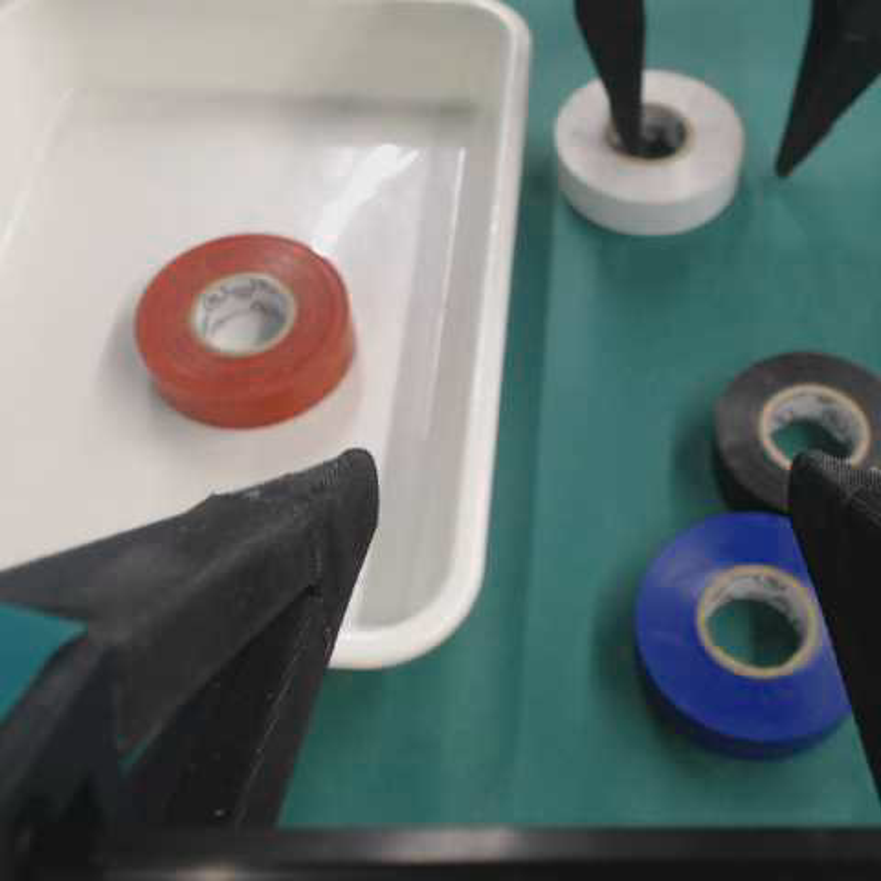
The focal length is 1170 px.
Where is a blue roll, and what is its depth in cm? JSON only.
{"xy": [744, 711], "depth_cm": 33.9}
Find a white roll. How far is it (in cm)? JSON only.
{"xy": [637, 197], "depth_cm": 45.2}
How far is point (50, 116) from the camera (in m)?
0.49
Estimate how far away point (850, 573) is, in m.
0.14
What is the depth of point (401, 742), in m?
0.35
